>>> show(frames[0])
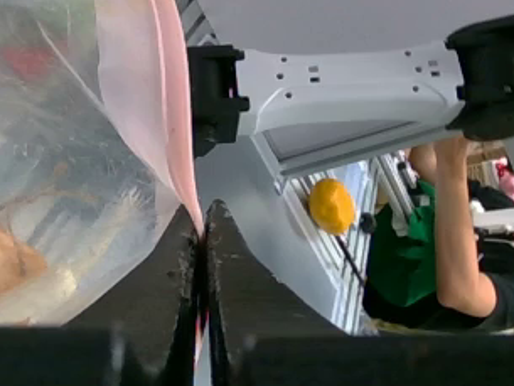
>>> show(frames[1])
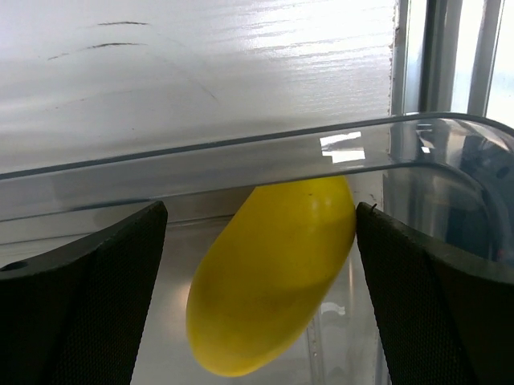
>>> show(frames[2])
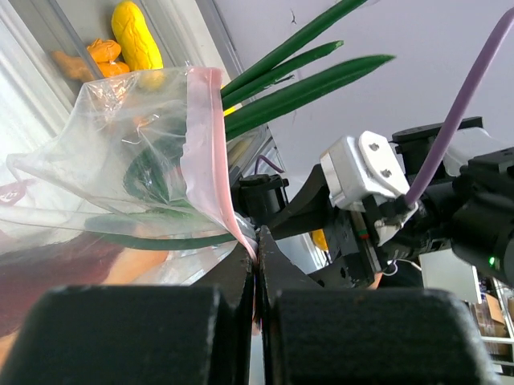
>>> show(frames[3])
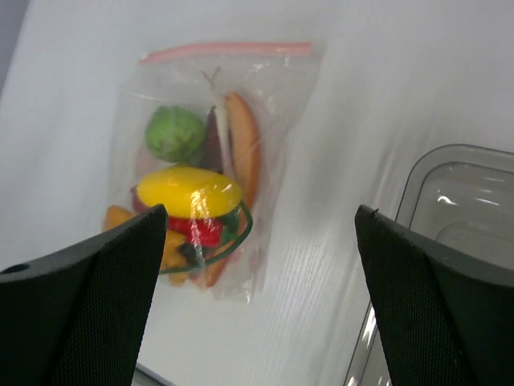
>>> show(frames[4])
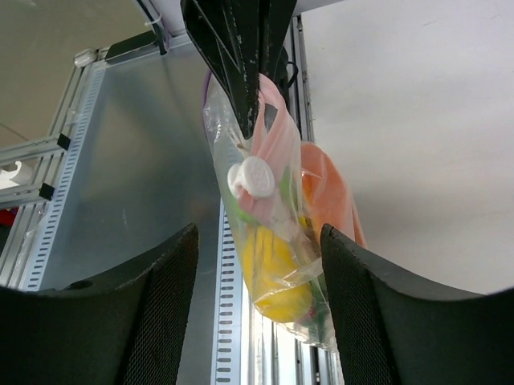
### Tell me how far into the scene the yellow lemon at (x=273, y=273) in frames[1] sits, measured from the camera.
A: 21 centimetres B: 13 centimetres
B

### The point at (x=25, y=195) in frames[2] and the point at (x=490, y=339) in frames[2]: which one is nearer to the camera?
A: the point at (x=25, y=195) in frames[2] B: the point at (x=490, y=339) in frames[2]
A

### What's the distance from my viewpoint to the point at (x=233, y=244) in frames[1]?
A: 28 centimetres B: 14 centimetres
B

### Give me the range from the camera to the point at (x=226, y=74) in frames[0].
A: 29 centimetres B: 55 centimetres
B

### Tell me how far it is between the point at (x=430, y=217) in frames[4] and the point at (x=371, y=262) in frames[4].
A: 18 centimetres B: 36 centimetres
B

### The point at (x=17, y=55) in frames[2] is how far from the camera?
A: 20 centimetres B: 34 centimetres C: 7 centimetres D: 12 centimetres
B

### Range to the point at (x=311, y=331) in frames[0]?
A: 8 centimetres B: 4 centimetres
A

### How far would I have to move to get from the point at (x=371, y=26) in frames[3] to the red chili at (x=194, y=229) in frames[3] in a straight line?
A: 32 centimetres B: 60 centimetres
A

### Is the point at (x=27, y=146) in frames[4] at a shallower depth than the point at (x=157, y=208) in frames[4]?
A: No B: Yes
A

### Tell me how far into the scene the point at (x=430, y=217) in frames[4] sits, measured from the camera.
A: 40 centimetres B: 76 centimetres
A

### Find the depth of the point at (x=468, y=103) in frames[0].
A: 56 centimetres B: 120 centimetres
A

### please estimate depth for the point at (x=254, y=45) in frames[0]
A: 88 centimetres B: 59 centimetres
A

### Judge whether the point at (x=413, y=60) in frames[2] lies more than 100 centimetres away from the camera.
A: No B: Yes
A

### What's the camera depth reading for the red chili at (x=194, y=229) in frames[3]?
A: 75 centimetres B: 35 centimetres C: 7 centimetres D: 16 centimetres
B

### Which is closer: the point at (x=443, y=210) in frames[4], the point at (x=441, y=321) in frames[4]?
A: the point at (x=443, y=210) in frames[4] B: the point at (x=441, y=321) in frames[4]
B

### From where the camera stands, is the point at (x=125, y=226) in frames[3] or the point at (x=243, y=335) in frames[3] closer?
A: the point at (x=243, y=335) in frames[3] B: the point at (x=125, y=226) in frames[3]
B

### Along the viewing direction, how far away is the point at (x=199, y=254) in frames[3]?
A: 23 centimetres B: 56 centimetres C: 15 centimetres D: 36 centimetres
D

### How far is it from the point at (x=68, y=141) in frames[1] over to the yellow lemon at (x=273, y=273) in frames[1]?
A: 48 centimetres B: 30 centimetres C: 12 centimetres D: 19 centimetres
C

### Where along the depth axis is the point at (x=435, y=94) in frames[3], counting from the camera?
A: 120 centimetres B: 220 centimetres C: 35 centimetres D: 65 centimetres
C

